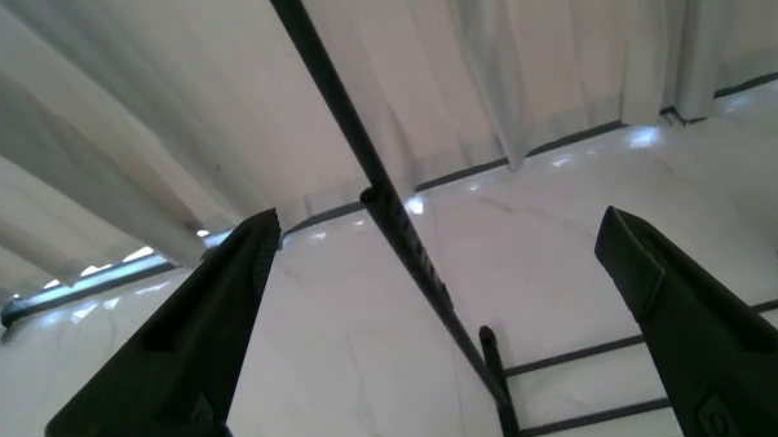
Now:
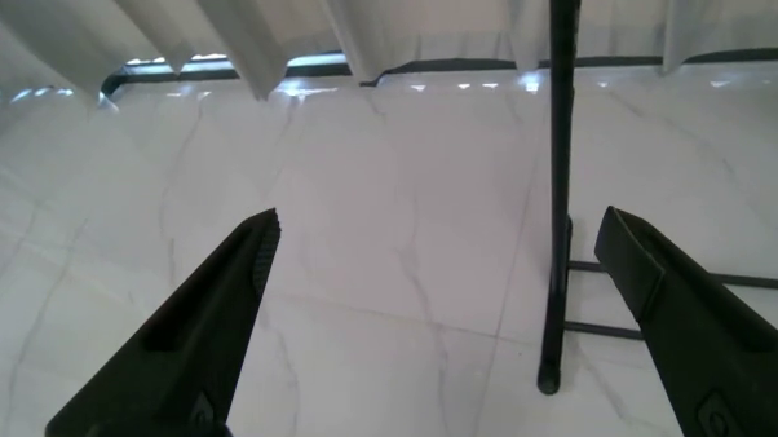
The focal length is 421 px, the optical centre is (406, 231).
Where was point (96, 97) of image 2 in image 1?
out of view
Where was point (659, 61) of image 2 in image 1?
[507, 161]
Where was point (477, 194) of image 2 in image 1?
[405, 328]
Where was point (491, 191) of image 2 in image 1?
[416, 322]
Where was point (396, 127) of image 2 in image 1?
[311, 284]
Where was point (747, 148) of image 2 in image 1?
[598, 216]
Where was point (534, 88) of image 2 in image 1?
[419, 209]
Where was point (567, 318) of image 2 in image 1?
[522, 427]
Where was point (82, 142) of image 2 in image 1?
out of view
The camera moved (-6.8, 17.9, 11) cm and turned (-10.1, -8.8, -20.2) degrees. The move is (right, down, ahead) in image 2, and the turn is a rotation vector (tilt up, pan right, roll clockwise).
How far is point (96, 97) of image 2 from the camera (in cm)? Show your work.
In image 1: out of view, so can't triangulate
Depth by eye ≈ 202.0 cm
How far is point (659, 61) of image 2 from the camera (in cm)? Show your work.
In image 1: (507, 161)
Lens distortion: small
Without the rotation = (507, 161) rotated by (10.1, 8.8, 20.2) degrees = (617, 133)
Shift in y = 133 - 61 = 72 px
Pixels from centre = 133 - 231 = -98 px
Depth = (focal length × move down - pixels from centre × move ahead) / shift = (421 × 17.9 - (-98) × 11) / 72 = (7535.9 - (-1078)) / 72 = 8613.9 / 72 = 119.6 cm
